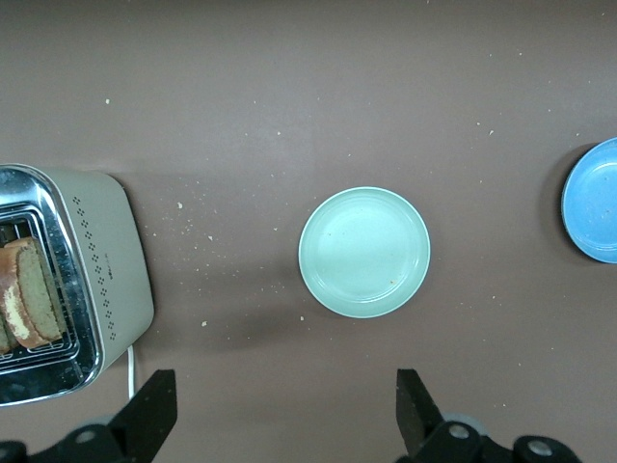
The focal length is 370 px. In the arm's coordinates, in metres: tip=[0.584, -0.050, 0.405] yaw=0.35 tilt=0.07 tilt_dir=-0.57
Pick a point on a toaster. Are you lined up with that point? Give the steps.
Toaster: at (75, 211)
Going straight down, the gripper lands at: (293, 237)
Error right in the picture ≈ -0.230 m
Error up in the picture ≈ 0.057 m
Picture right, in the arm's axes = (cos(yaw), sin(yaw)) = (cos(0.35), sin(0.35)) = (0.939, 0.343)
Picture up, in the arm's axes = (-sin(yaw), cos(yaw)) = (-0.343, 0.939)
Move = error right × picture right + error up × picture up = -0.230 × (0.939, 0.343) + 0.057 × (-0.343, 0.939) = (-0.236, -0.025) m
Target = tip + move = (0.584, -0.050) + (-0.236, -0.025) = (0.348, -0.075) m
Length of the move = √((-0.236)² + (-0.025)²) = 0.237 m
Lined up (within 0.02 m)? 0.237 ≥ 0.02, so no
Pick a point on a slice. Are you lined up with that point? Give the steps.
Slice: at (26, 306)
Going straight down, the gripper lands at: (293, 237)
Error right in the picture ≈ -0.240 m
Error up in the picture ≈ -0.022 m
Picture right, in the arm's axes = (cos(yaw), sin(yaw)) = (cos(0.35), sin(0.35)) = (0.939, 0.343)
Picture up, in the arm's axes = (-sin(yaw), cos(yaw)) = (-0.343, 0.939)
Move = error right × picture right + error up × picture up = -0.240 × (0.939, 0.343) + (-0.022) × (-0.343, 0.939) = (-0.218, -0.103) m
Target = tip + move = (0.584, -0.050) + (-0.218, -0.103) = (0.366, -0.153) m
Length of the move = √((-0.218)² + (-0.103)²) = 0.241 m
Lined up (within 0.02 m)? 0.241 ≥ 0.02, so no
